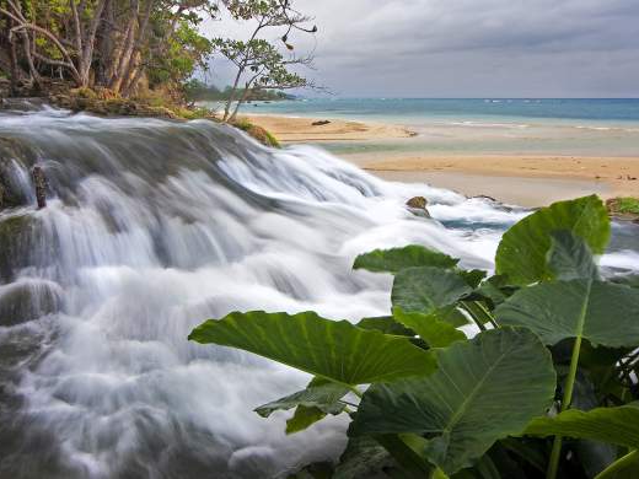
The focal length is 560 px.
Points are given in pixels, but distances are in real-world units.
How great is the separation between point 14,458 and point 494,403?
205 centimetres

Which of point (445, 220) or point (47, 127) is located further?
point (445, 220)

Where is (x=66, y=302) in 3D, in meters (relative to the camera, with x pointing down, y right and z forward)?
(0.41, -1.64, 3.56)

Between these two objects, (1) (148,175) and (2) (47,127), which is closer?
(1) (148,175)

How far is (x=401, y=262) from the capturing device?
180 cm

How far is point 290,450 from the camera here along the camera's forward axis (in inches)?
91.6

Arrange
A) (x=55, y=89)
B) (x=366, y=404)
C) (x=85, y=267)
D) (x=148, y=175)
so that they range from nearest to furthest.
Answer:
1. (x=366, y=404)
2. (x=85, y=267)
3. (x=148, y=175)
4. (x=55, y=89)

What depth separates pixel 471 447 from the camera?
982mm

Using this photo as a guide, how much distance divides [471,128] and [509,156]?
1390 cm

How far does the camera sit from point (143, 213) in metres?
4.82

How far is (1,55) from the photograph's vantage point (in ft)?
39.6

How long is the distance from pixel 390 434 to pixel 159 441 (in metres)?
1.55

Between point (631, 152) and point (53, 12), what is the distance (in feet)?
53.7

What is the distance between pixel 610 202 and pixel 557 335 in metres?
8.63

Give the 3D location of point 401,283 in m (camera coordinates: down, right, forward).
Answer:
(0.12, 0.23, 1.55)

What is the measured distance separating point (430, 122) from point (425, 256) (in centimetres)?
3627

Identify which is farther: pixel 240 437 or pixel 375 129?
pixel 375 129

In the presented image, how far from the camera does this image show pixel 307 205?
22.4 feet

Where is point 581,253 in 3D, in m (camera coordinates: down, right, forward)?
(0.04, 0.70, 1.51)

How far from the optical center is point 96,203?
186 inches

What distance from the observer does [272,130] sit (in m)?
25.4

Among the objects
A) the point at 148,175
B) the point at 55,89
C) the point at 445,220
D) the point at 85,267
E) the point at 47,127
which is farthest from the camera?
the point at 55,89

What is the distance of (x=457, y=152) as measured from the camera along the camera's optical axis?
1754 cm
